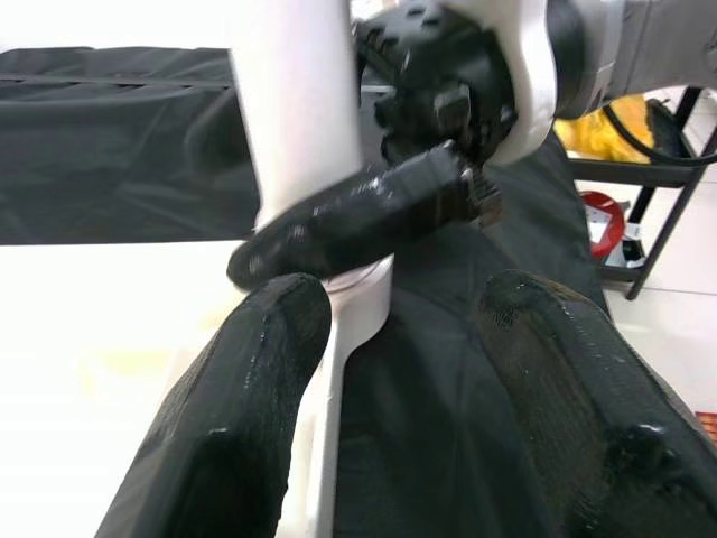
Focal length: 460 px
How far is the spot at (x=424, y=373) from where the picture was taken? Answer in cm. ~18 centimeters.
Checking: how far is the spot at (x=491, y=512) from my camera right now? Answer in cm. ~14 centimeters.
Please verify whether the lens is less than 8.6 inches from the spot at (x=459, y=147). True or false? True.
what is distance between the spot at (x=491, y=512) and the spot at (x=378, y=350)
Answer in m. ~0.07 meters.
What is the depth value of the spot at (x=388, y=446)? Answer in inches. ~6 inches.
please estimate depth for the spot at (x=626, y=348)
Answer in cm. ~7 centimeters.
